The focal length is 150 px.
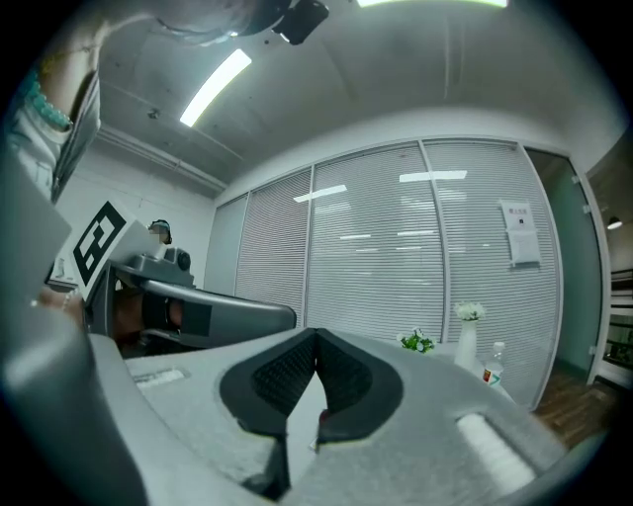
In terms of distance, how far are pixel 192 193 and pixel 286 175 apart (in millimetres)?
2210

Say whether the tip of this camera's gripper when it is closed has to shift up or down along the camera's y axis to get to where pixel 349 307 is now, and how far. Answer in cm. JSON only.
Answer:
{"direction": "down", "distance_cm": 38.7}

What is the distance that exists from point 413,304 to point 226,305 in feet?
3.820

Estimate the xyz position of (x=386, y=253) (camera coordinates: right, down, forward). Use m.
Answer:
(0.528, 0.005, 1.080)

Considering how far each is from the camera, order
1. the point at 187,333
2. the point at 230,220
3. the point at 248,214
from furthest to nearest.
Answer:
the point at 230,220 → the point at 248,214 → the point at 187,333

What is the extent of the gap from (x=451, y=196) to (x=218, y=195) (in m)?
3.793

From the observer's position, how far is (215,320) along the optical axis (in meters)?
0.074

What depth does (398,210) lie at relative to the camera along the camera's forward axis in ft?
3.586

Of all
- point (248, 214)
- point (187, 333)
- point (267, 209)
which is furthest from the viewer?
point (248, 214)

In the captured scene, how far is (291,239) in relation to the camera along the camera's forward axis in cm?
154.2

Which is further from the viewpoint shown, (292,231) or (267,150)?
(267,150)

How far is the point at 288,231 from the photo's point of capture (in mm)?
1583

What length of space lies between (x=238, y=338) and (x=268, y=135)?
3.282 meters

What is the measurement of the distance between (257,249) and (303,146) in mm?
1505

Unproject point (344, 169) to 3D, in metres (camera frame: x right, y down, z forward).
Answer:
(0.283, -0.865, 1.408)

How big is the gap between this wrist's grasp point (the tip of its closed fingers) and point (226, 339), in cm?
5.8

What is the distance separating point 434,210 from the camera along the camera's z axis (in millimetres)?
950

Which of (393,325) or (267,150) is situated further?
(267,150)

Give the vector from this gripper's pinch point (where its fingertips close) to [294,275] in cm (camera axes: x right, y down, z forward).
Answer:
(-22.0, 16.8, 133.2)

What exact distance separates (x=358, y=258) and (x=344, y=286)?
252mm

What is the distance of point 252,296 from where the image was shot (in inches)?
65.47

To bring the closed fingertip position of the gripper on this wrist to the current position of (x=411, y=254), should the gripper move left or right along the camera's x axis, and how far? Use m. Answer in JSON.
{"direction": "right", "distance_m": 0.705}

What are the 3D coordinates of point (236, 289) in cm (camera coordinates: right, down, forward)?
(-109.1, 49.3, 184.3)

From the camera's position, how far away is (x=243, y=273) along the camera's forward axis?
5.979 feet

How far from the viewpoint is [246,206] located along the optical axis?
2069 millimetres

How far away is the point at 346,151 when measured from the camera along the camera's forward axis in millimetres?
1392

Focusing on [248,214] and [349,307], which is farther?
[248,214]
